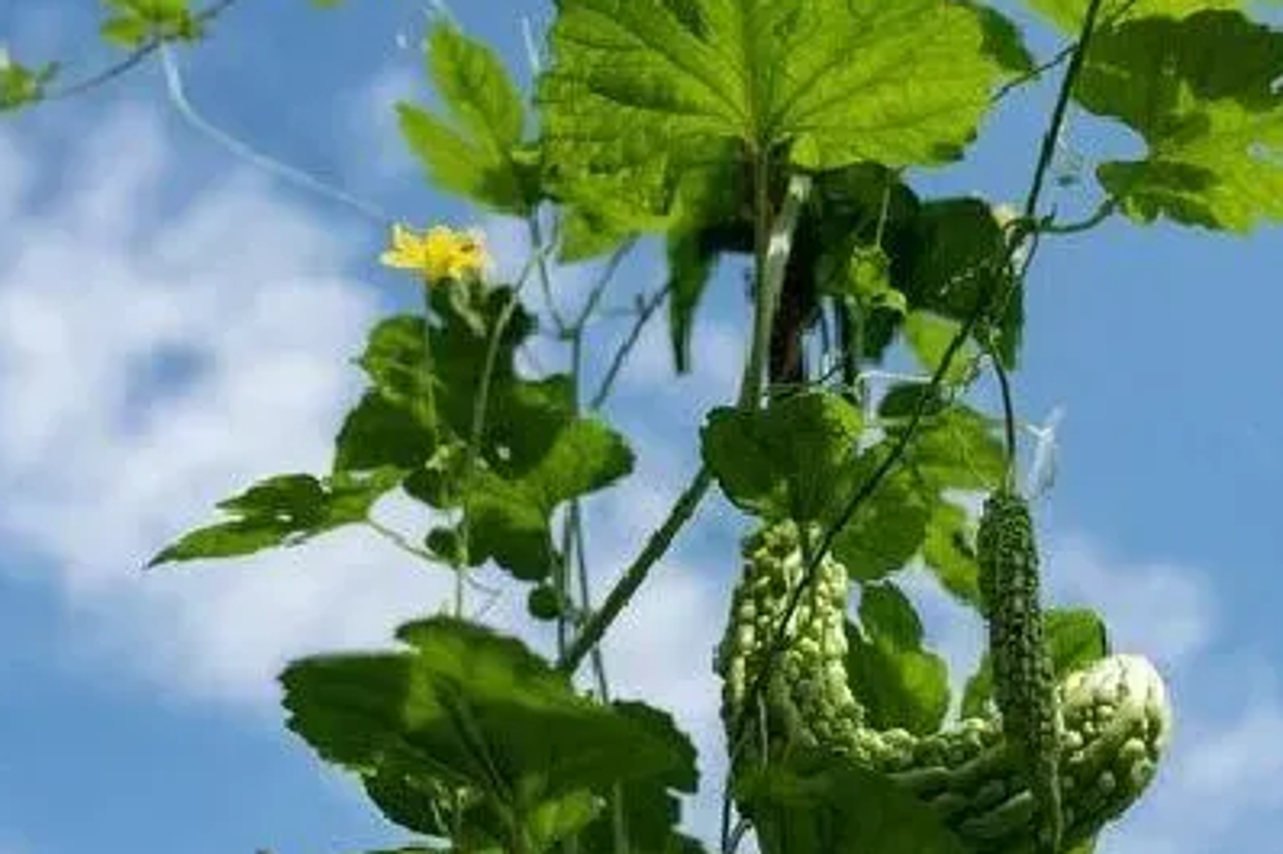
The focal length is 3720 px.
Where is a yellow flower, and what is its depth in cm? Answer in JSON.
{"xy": [436, 252], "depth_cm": 129.0}
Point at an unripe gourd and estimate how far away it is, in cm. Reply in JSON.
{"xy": [965, 758], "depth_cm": 113.4}
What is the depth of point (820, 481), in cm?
117.9
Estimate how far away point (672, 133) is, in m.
1.194
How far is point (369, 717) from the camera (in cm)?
98.5
